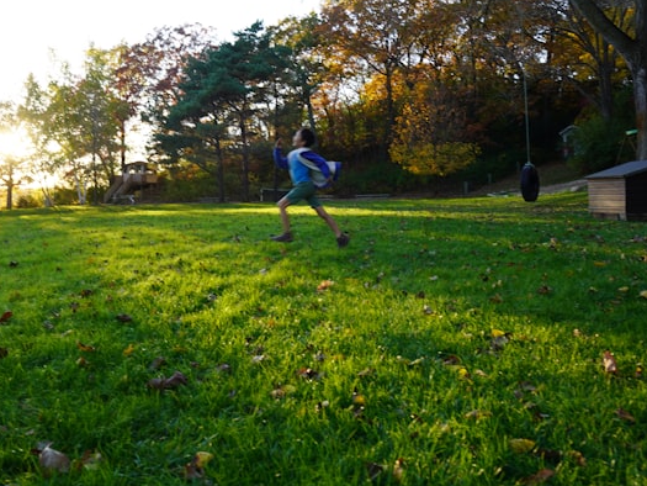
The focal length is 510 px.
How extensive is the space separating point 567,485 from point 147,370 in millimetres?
2343

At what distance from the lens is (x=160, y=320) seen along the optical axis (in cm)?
431

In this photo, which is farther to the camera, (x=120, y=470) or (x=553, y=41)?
(x=553, y=41)

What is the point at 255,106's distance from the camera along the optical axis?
3047 cm

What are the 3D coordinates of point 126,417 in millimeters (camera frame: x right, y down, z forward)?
(-1060, 909, 2717)

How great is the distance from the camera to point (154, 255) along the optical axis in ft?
24.2

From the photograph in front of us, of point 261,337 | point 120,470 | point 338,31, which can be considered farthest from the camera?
point 338,31

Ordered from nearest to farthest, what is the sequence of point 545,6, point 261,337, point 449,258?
point 261,337 → point 449,258 → point 545,6

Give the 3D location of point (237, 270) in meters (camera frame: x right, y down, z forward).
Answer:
(-1.09, 0.31, 6.23)

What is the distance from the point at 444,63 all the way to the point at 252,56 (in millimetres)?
12834

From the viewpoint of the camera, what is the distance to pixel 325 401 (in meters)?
2.90

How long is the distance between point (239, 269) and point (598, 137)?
2709 cm

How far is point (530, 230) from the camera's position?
30.2ft

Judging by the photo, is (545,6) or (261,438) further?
(545,6)

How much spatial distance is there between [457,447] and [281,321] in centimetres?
205

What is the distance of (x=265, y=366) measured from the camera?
3.40 metres

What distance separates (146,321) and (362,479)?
2.60 m

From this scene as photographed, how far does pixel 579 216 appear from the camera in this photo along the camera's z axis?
1149cm

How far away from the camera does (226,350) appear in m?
3.64

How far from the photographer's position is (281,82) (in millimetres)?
30133

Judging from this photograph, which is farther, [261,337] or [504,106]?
[504,106]

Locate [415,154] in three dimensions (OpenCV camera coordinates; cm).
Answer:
(522, -532, 3010)

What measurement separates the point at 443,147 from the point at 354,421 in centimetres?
2854
